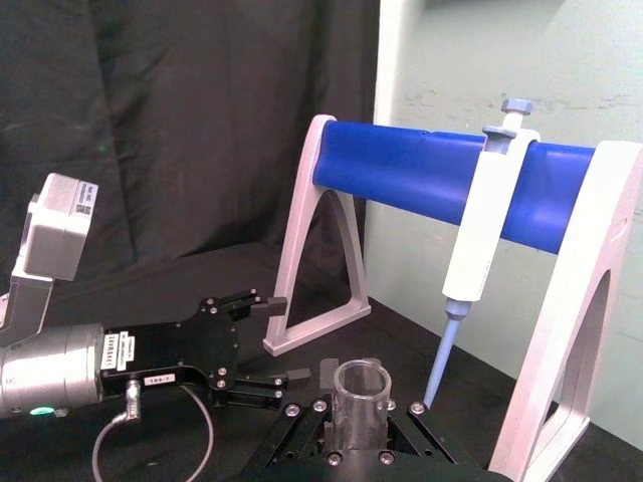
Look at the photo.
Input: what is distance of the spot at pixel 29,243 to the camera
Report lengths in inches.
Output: 7.5
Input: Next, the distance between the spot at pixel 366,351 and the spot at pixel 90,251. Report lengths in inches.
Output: 19.3
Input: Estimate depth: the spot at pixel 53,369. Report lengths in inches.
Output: 10.3
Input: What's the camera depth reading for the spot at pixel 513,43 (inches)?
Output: 25.2
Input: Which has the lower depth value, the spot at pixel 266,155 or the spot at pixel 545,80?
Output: spot at pixel 545,80
